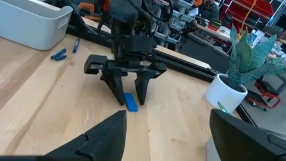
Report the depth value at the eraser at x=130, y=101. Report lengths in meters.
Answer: 0.402 meters.
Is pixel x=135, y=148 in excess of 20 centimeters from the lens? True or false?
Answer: True.
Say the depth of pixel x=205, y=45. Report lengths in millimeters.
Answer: 2016 millimeters.
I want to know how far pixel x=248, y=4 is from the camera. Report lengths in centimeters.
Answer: 379.0 centimeters.
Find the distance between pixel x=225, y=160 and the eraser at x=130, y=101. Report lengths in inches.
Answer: 12.7 inches.
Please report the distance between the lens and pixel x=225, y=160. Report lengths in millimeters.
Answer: 86 millimeters.
